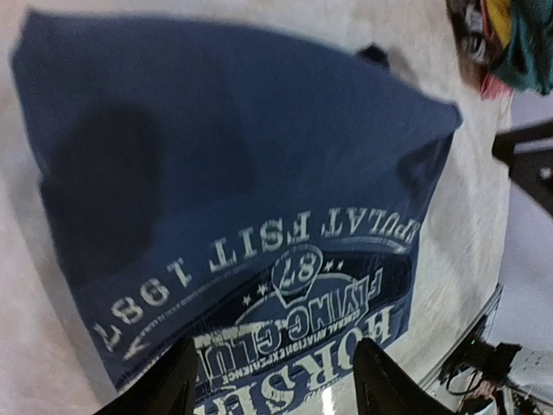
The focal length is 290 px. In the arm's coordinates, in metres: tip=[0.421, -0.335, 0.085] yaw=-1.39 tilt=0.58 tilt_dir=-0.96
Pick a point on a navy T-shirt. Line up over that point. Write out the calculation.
Navy T-shirt: at (240, 176)
Going straight down, the gripper lands at: (209, 280)
Gap right in the image: about 0.016 m
Gap up in the image: about 0.055 m
Image right, in the arm's axes = (cos(yaw), sin(yaw)) = (cos(-1.39), sin(-1.39)) = (0.180, -0.984)
Image up, in the arm's axes = (-sin(yaw), cos(yaw)) = (0.984, 0.180)
Move = gap right * image right + gap up * image up = 0.016 * (0.180, -0.984) + 0.055 * (0.984, 0.180) = (0.057, -0.006) m
Goal = tip + move = (0.421, -0.335) + (0.057, -0.006) = (0.478, -0.341) m
Length of the move = sqrt(0.057^2 + (-0.006)^2) = 0.057 m
Already lined up (within 0.02 m)? 0.057 >= 0.02, so no
